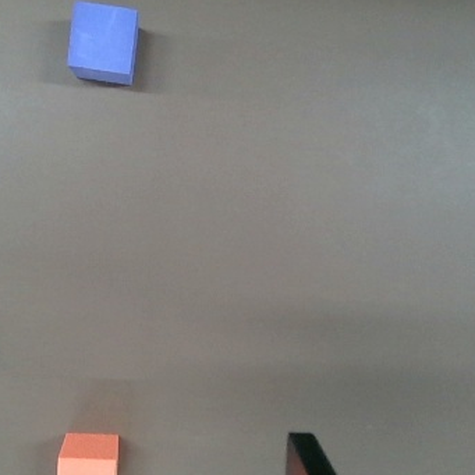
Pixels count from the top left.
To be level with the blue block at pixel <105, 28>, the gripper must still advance 0.368 m.
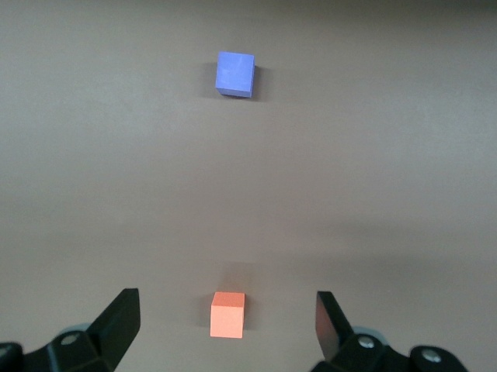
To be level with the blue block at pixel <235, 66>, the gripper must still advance 0.363 m.
